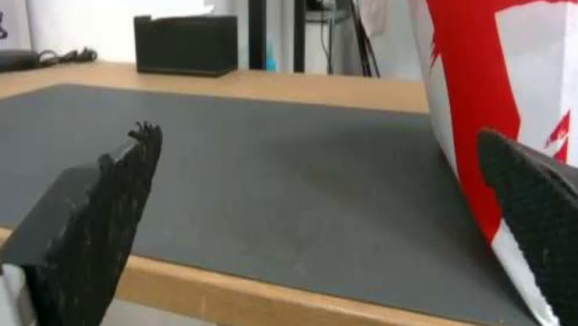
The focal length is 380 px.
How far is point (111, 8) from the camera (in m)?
0.995
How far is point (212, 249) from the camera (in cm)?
28.7
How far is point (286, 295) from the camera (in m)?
0.254
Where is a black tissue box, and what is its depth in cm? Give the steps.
Pixel: (186, 44)
Endpoints: (134, 47), (237, 45)
Size in the image = √((237 - 134)² + (47 - 45)²) = 103 px
Physical size ≈ 22.7 cm
Distance = focal length · physical size / size in the image = 380 · 22.7 / 103 = 83.7 cm
